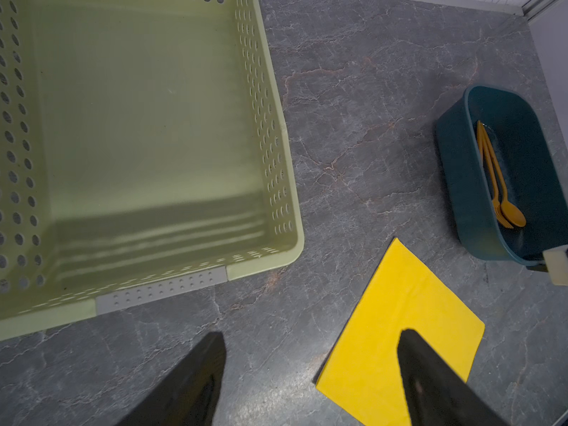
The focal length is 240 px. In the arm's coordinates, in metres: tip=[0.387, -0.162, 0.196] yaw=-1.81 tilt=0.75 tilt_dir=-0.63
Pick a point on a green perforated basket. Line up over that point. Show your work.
Green perforated basket: pixel (131, 200)
Where the gripper would land: (249, 296)
Gap right in the picture ≈ -0.117 m
Gap up in the picture ≈ 0.089 m
Picture right, in the arm's axes = (cos(yaw), sin(yaw)) = (cos(-1.81), sin(-1.81)) = (-0.237, -0.972)
Picture up, in the arm's axes = (-sin(yaw), cos(yaw)) = (0.972, -0.237)
Move = gap right * picture right + gap up * picture up = -0.117 * (-0.237, -0.972) + 0.089 * (0.972, -0.237) = (0.114, 0.093) m
Target = tip + move = (0.387, -0.162) + (0.114, 0.093) = (0.501, -0.069) m
Length of the move = sqrt(0.114^2 + 0.093^2) = 0.147 m
Lined up before the move (within 0.02 m)? 0.147 >= 0.02, so no
